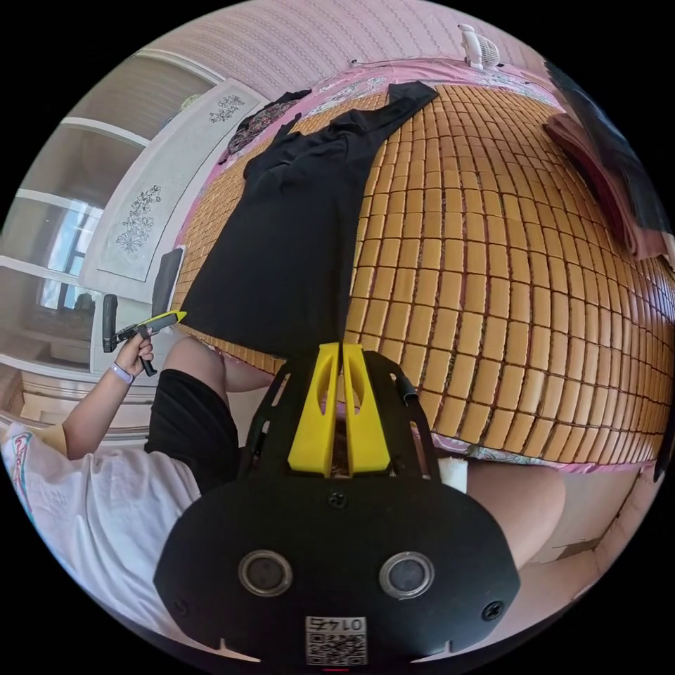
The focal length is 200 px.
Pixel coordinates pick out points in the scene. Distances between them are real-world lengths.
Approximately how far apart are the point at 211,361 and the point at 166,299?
44.7 cm

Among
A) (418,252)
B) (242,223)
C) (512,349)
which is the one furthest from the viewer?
(242,223)

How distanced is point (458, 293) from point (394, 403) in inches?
5.19

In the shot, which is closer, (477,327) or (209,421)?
(477,327)

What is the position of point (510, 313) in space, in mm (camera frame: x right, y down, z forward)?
(147, -27, 129)

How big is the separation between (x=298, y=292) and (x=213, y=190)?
89.2 centimetres

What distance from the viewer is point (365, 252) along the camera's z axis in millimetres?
205

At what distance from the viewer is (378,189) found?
208 millimetres

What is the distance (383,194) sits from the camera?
0.203 metres

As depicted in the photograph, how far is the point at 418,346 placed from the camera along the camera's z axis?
16.6cm

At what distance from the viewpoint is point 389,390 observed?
0.083m

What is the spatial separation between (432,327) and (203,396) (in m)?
0.400

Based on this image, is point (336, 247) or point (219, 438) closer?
point (336, 247)

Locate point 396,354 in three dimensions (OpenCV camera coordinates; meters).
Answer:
(0.052, 0.009, 0.174)

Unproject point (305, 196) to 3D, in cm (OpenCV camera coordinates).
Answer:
(-5.1, -22.9, 25.3)

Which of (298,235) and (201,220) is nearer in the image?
(298,235)

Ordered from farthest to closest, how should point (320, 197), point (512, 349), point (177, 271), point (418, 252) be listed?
point (177, 271), point (320, 197), point (418, 252), point (512, 349)

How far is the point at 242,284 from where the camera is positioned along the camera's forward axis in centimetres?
28.7

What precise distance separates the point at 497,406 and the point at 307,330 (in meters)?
0.204

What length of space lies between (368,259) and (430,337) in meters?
0.106

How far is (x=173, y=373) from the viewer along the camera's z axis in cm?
32.1

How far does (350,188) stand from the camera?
223mm

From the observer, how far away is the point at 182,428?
250mm
